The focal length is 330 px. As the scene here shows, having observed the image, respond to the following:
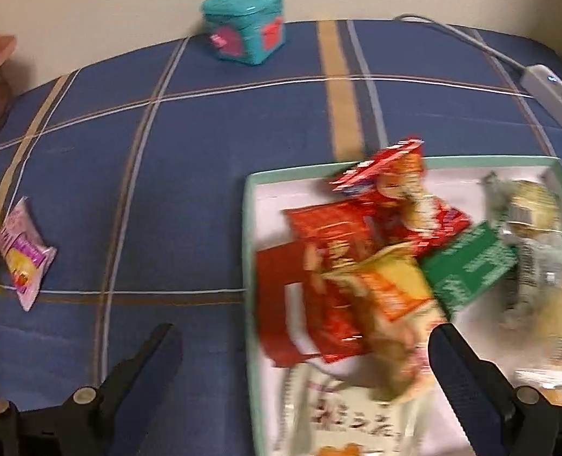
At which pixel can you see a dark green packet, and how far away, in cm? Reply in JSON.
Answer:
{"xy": [467, 270], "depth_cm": 19.5}

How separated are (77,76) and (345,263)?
509 mm

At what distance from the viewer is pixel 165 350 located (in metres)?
0.093

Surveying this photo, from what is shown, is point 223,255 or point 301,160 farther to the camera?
point 301,160

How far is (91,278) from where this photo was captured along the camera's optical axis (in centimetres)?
25.5

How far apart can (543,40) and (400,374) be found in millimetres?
608

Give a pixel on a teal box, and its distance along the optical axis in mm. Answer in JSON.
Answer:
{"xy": [245, 21], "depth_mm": 308}

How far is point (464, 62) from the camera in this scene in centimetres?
34.2

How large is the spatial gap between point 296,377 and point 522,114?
367 mm

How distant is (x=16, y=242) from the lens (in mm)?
240

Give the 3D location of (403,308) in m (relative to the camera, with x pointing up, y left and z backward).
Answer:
(-0.043, -0.066, -0.166)

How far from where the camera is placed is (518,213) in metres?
0.218

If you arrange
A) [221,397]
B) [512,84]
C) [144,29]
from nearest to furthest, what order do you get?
[221,397]
[512,84]
[144,29]

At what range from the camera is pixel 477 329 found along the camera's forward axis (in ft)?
0.656

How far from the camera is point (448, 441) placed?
167 mm

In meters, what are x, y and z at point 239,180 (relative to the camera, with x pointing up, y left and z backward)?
(0.041, 0.035, -0.282)

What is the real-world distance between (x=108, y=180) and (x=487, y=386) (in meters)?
0.341

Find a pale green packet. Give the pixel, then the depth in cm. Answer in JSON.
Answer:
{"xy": [353, 427], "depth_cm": 16.6}

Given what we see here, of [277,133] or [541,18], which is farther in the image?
[541,18]

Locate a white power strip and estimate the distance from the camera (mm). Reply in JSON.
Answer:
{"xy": [559, 99], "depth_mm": 272}

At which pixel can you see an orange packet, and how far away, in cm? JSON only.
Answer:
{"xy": [391, 292], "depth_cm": 17.0}

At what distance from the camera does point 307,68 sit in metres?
0.347
